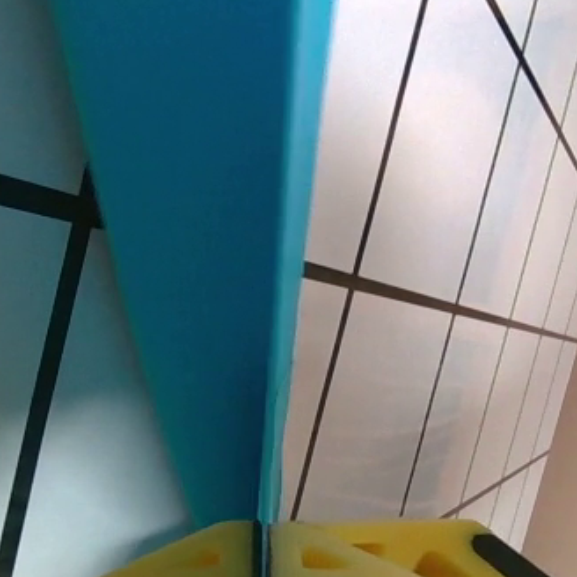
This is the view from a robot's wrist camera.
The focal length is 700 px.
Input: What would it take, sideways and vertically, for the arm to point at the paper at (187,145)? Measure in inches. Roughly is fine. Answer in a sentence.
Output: For a straight-on approach to the paper at (187,145), shift the end effector 0 inches to the left and 2 inches up.
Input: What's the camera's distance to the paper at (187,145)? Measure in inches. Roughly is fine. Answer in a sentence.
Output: The picture puts the paper at (187,145) at a depth of 3 inches.
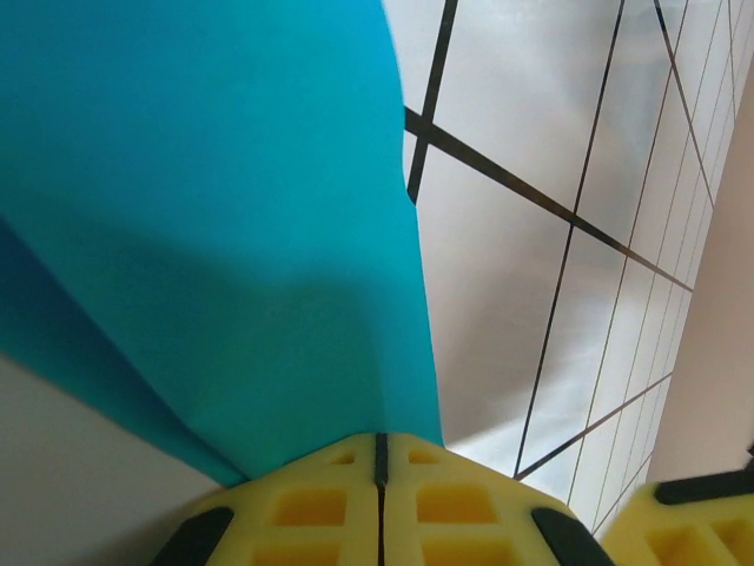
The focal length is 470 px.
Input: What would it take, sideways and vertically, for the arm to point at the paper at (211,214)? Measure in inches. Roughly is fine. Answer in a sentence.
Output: For a straight-on approach to the paper at (211,214), shift the end effector 1 inch to the left and 2 inches up.
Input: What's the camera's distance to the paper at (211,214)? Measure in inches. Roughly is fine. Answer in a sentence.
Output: The picture puts the paper at (211,214) at a depth of 2 inches.
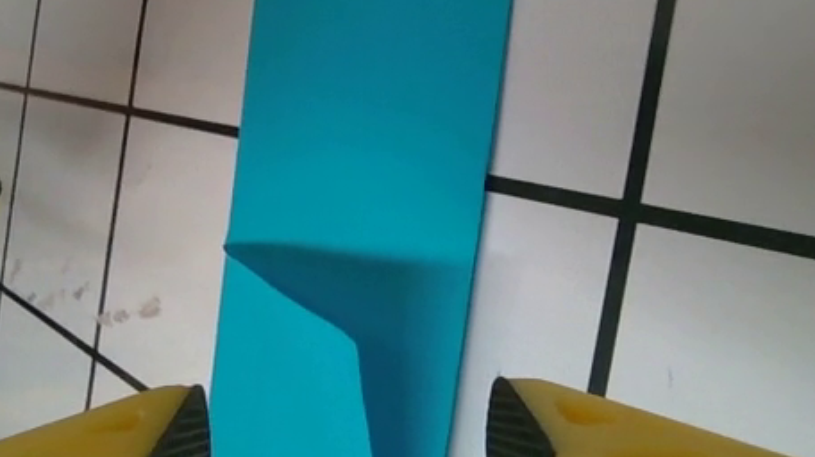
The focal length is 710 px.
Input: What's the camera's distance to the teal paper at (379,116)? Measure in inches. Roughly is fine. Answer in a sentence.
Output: The picture puts the teal paper at (379,116) at a depth of 8 inches.
